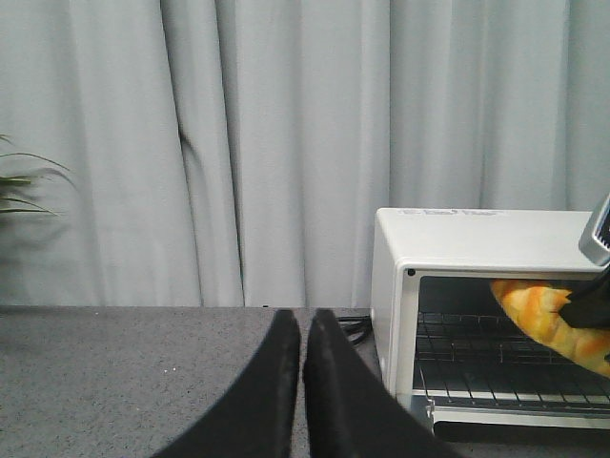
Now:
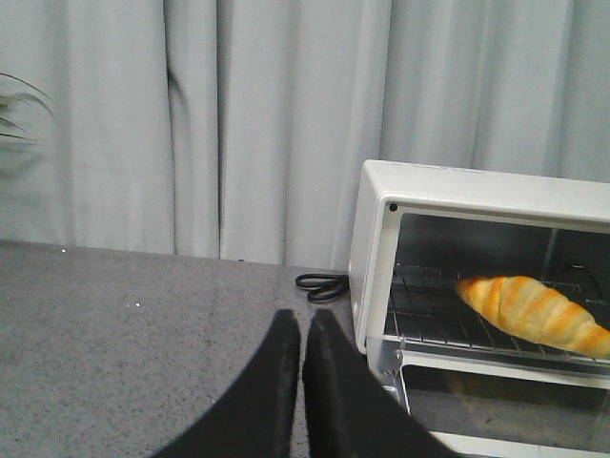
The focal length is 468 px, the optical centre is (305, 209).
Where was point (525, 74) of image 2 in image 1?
[527, 106]
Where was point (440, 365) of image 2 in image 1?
[470, 417]
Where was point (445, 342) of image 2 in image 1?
[472, 390]
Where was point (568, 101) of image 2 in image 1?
[571, 127]
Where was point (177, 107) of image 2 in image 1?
[192, 166]
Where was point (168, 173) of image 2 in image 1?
[188, 229]
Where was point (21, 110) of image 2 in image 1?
[44, 185]
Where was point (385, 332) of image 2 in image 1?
[413, 387]
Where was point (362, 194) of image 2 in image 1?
[378, 244]
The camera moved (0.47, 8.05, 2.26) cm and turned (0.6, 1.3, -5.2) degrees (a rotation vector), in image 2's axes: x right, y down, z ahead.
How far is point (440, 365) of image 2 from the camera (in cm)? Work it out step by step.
Match in image 1: (470, 417)
Lens distortion: small
Without the rotation = (470, 417) rotated by (-0.6, -1.3, 5.2) degrees = (439, 435)
Shift in y = 435 - 365 = 70 px
Pixels from centre = 435 - 209 = 226 px
Depth = (focal length * move down - pixels from centre * move ahead) / shift = (468 * 8.05 - 226 * 2.26) / 70 = (3767.4 - 510.76) / 70 = 3256.64 / 70 = 46.5 cm
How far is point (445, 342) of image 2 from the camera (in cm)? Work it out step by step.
Match in image 1: (472, 390)
Lens distortion: small
Without the rotation = (472, 390) rotated by (-0.6, -1.3, 5.2) degrees = (444, 408)
Shift in y = 408 - 342 = 66 px
Pixels from centre = 408 - 209 = 199 px
Depth = (focal length * move down - pixels from centre * move ahead) / shift = (468 * 8.05 - 199 * 2.26) / 66 = (3767.4 - 449.74) / 66 = 3317.66 / 66 = 50.3 cm
